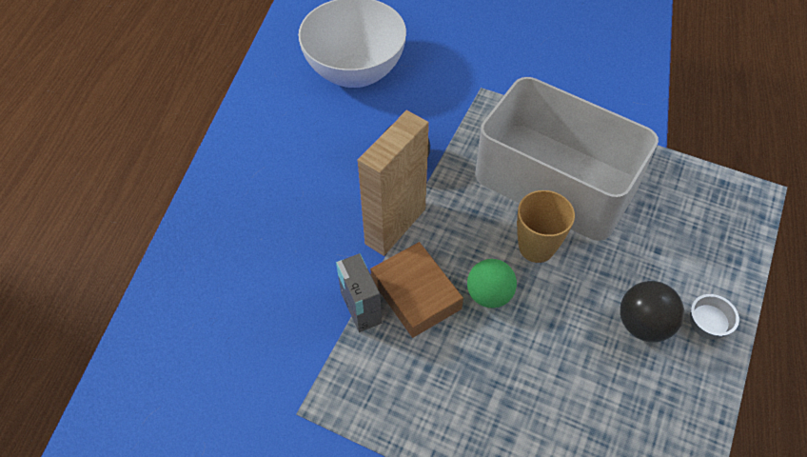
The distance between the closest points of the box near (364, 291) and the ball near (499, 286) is 10.4 centimetres.
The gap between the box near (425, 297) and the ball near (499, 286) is 1.0 centimetres.
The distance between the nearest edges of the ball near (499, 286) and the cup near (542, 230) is 3.5 centimetres.
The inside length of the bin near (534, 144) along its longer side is 18.7 centimetres.
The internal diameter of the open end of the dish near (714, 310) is 4.6 centimetres.
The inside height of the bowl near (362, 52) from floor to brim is 7.2 centimetres.
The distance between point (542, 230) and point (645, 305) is 16.9 centimetres.
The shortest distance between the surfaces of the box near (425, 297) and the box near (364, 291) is 1.1 centimetres.
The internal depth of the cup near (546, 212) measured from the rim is 7.2 centimetres.
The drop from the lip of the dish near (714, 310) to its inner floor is 1.5 centimetres.
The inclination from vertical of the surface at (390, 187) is 0°.
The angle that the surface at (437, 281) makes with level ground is 0°.
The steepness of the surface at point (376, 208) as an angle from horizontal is 90°.
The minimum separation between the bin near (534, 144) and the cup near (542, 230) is 1.6 centimetres.
